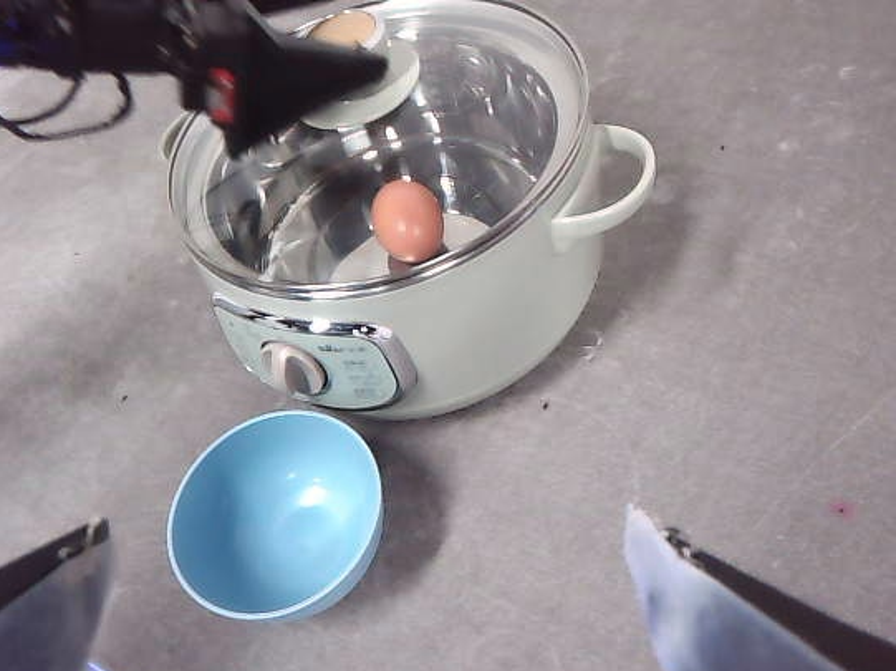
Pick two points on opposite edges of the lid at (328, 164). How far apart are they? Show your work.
Real size ≈ 23.4 cm
Opposite edges: (179, 219), (583, 72)
Apparent size = √((583 − 179)² + (219 − 72)²) = 430 px
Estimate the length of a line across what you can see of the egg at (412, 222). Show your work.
Real size ≈ 4.3 cm
Opposite edges: (371, 222), (443, 222)
Apparent size = 443 − 371 = 72 px
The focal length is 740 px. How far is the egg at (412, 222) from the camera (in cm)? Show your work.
Distance = focal length × real size / apparent size = 740 × 4.3 / 72 = 44.2 cm
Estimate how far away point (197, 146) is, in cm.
45.5
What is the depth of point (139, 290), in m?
0.597
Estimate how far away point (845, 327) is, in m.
0.426
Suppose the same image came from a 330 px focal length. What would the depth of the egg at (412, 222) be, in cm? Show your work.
Distance = focal length × real size / apparent size = 330 × 4.3 / 72 = 19.7 cm
